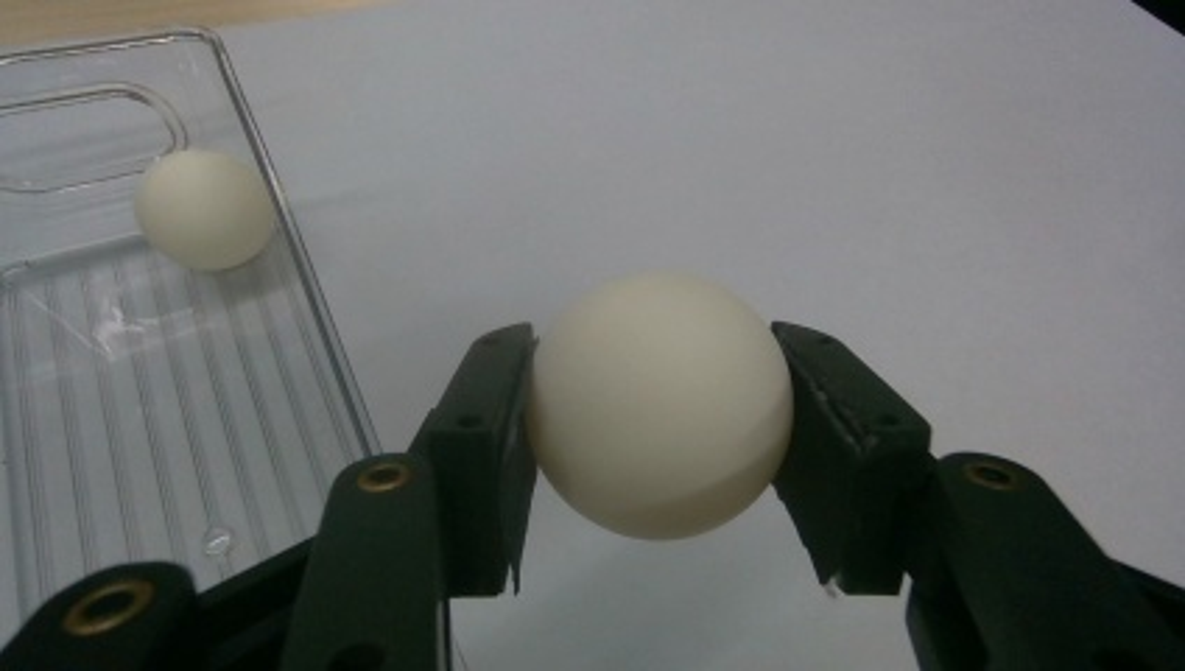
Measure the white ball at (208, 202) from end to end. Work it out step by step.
True span ≈ 3.8 cm
Opposite edges: (179, 262), (231, 157)
Span in the image = √((231 - 179)² + (262 - 157)²) = 117 px
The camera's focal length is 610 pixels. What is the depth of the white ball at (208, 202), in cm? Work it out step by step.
Depth = focal length × true span / span in the image = 610 × 3.8 / 117 = 19.8 cm
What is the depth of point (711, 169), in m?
0.281
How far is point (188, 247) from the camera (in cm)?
19.4
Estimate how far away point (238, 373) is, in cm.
19.8
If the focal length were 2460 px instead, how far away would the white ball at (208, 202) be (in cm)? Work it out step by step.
Depth = focal length × true span / span in the image = 2460 × 3.8 / 117 = 79.9 cm
